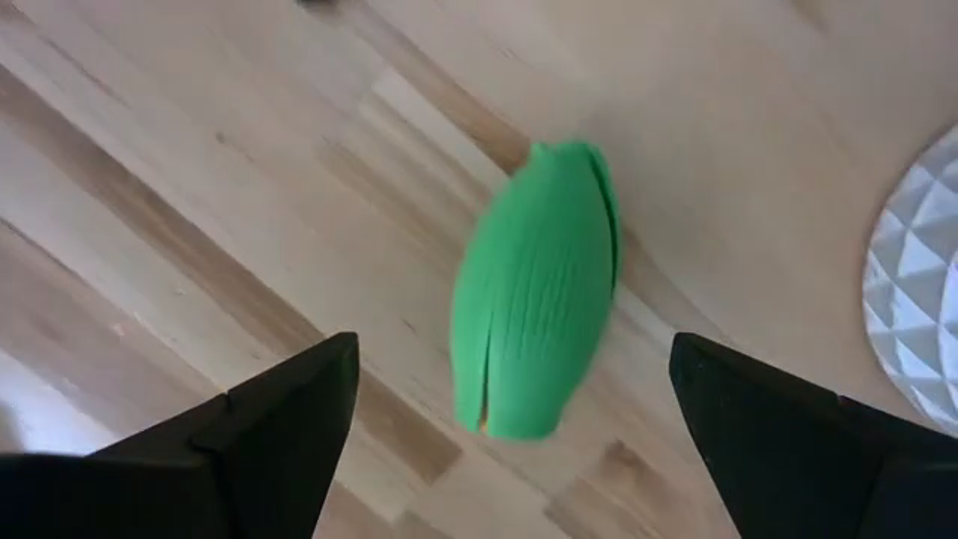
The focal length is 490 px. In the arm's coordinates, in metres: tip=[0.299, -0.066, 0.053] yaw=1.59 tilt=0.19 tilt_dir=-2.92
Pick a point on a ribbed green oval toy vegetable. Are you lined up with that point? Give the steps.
Ribbed green oval toy vegetable: at (541, 264)
Going straight down, the gripper lands at: (521, 320)
Error right in the picture ≈ 0.005 m
Error up in the picture ≈ 0.016 m
Picture right, in the arm's axes = (cos(yaw), sin(yaw)) = (cos(1.59), sin(1.59)) = (-0.019, 1.000)
Picture up, in the arm's axes = (-sin(yaw), cos(yaw)) = (-1.000, -0.019)
Move = error right · picture right + error up · picture up = 0.005 · (-0.019, 1.000) + 0.016 · (-1.000, -0.019) = (-0.016, 0.005) m
New position = tip + move = (0.299, -0.066) + (-0.016, 0.005) = (0.283, -0.061) m
Distance to move = √((-0.016)² + 0.005²) = 0.017 m
Lined up (within 0.02 m)? 0.017 < 0.02, so yes
